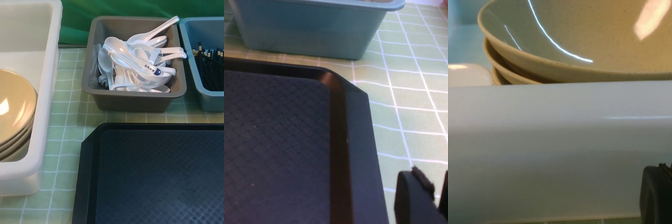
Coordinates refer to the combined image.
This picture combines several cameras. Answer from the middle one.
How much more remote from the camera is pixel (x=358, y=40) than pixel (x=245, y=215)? 15.4 centimeters
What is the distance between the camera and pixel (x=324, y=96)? 29.7 centimeters
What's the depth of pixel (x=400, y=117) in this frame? 31.0 centimeters
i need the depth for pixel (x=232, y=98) 27.2 centimeters
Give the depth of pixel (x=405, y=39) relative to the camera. 44.2 centimeters
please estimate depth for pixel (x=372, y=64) 37.8 centimeters
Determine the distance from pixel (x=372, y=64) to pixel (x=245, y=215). 25.6 centimeters
